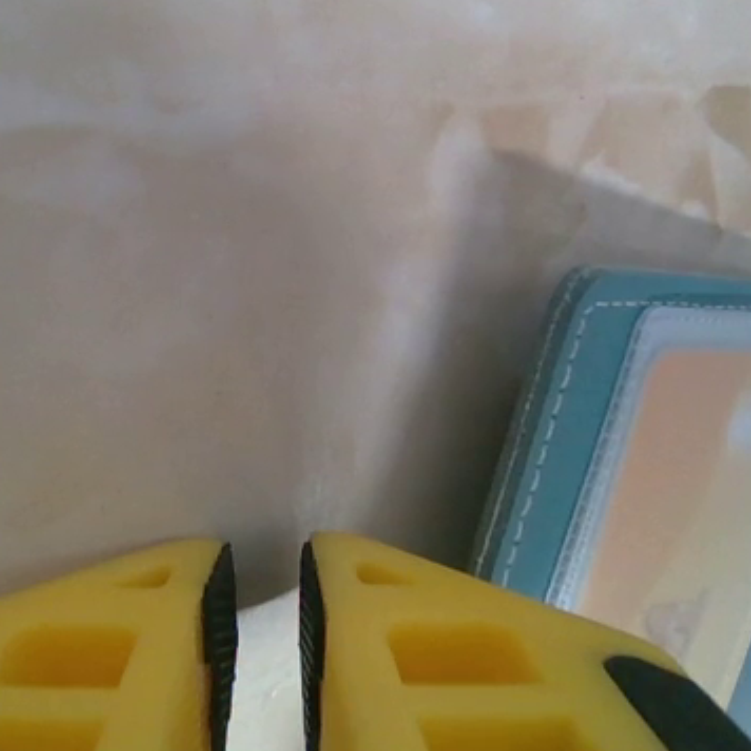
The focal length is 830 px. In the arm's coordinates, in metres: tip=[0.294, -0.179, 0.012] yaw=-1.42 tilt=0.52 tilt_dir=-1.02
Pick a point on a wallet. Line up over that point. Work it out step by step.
Wallet: at (547, 452)
Where the gripper would land: (264, 568)
Offset right in the picture: about 0.027 m
Offset up in the picture: about 0.015 m
Picture right, in the arm's axes = (cos(yaw), sin(yaw)) = (cos(-1.42), sin(-1.42)) = (0.150, -0.989)
Picture up, in the arm's axes = (-sin(yaw), cos(yaw)) = (0.989, 0.150)
Move = offset right * picture right + offset up * picture up = 0.027 * (0.150, -0.989) + 0.015 * (0.989, 0.150) = (0.019, -0.024) m
New position = tip + move = (0.294, -0.179) + (0.019, -0.024) = (0.313, -0.203) m
Length of the move = sqrt(0.019^2 + (-0.024)^2) = 0.031 m
Lined up already (within 0.02 m)? 0.031 >= 0.02, so no
